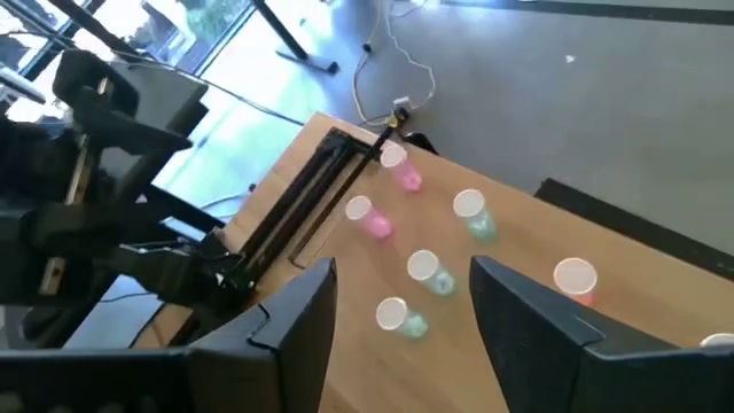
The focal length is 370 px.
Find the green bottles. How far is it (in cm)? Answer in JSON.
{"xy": [427, 273], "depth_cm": 30.6}
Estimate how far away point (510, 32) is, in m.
1.837
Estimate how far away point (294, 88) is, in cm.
254.0
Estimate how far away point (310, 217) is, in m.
0.699
